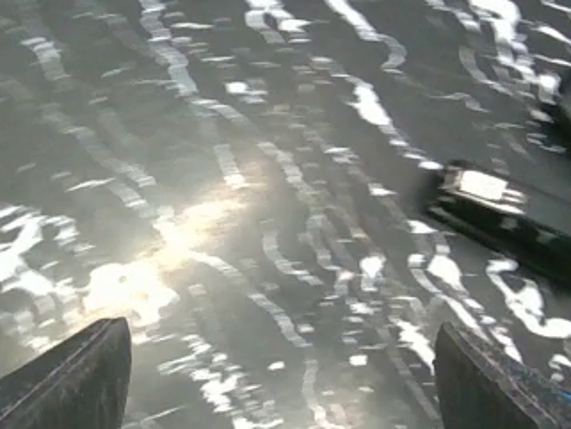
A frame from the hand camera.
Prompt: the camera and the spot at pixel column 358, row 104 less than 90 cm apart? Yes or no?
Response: yes

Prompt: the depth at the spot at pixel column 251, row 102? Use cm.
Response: around 41.7 cm

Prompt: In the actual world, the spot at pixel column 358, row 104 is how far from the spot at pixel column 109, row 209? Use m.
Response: around 0.165 m

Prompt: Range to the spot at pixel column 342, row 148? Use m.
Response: around 0.426 m

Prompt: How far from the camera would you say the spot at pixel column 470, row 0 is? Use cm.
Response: around 48.0 cm

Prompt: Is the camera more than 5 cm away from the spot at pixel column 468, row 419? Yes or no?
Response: yes

